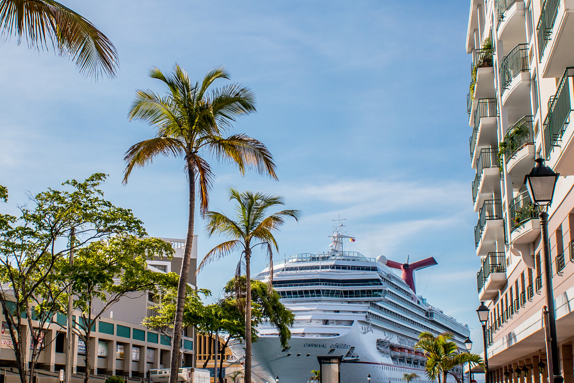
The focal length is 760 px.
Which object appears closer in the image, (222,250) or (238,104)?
(238,104)

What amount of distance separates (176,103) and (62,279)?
1262 centimetres

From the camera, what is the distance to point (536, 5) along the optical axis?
21859 mm

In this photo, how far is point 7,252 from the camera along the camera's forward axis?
26.5m

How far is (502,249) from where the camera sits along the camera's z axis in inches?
1432

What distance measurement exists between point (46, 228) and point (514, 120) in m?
17.7

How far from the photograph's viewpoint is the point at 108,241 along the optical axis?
30.7 m

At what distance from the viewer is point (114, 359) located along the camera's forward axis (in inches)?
1867

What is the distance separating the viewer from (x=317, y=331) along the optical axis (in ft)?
242

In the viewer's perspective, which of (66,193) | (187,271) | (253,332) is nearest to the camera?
(187,271)

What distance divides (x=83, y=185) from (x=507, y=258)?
18.9 meters

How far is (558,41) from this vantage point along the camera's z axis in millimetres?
16966

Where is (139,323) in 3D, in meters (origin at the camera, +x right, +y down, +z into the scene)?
(-10.90, 9.75, 55.83)

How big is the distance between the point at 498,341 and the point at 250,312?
10.3 m

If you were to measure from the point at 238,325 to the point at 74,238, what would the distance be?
26506 millimetres

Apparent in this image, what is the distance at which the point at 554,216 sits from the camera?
20.3 meters

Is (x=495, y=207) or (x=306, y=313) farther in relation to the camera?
(x=306, y=313)

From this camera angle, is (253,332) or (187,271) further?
(253,332)

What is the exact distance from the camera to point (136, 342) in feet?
170

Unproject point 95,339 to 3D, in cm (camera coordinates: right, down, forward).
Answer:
(-1135, 881, 4472)

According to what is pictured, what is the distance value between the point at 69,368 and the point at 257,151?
1446 centimetres

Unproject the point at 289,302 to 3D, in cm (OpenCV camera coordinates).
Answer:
(24, 1129, 7803)

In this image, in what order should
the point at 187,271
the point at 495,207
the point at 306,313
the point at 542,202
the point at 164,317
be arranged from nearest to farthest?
the point at 542,202 → the point at 187,271 → the point at 495,207 → the point at 164,317 → the point at 306,313
